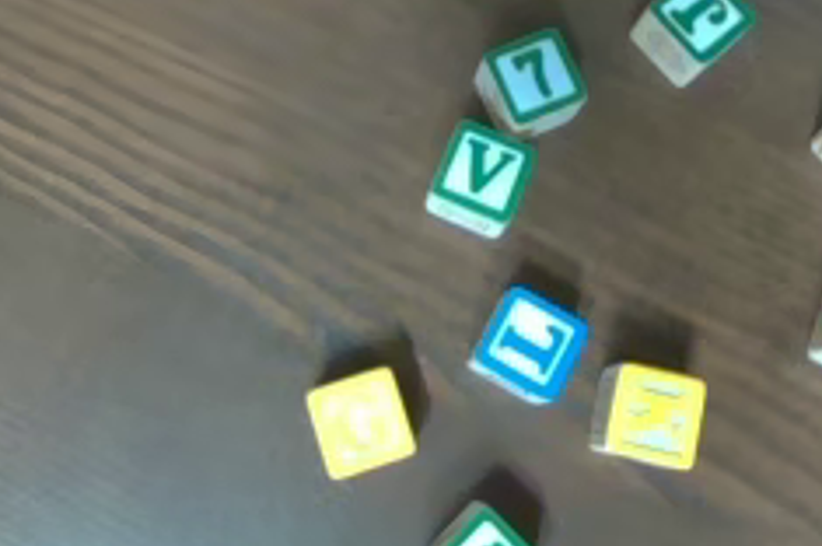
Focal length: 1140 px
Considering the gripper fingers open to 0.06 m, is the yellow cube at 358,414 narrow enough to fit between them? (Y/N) Y
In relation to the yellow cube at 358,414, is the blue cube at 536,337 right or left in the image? right
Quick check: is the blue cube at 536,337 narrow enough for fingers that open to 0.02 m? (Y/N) N
